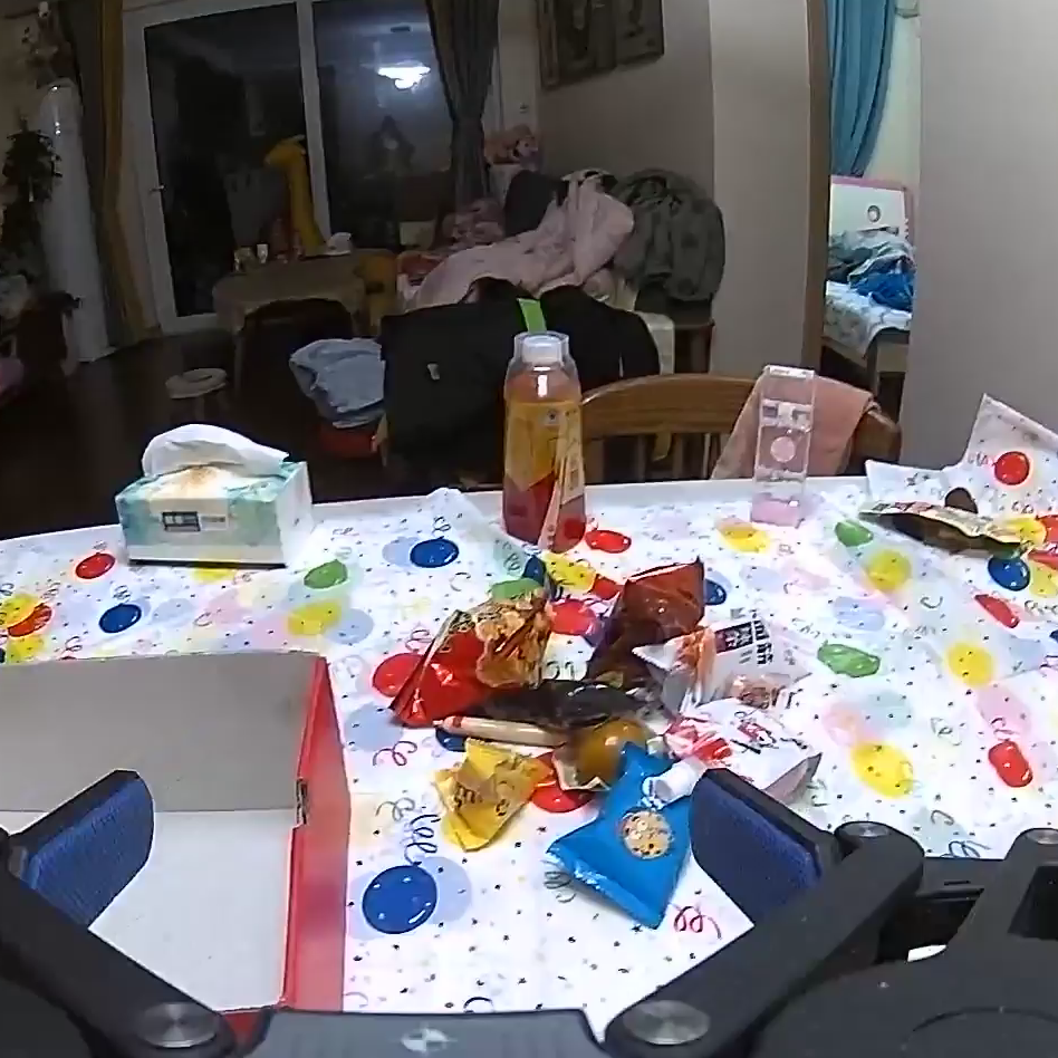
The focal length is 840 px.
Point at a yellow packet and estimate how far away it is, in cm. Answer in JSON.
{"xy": [488, 796], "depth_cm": 43.4}
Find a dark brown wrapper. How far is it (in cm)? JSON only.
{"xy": [661, 605], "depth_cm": 52.9}
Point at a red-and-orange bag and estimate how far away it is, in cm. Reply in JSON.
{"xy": [482, 661], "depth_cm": 50.1}
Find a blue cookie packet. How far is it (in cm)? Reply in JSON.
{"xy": [622, 846], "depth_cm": 39.3}
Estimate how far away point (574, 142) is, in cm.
344.4
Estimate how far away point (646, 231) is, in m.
2.035
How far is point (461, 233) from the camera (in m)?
4.266
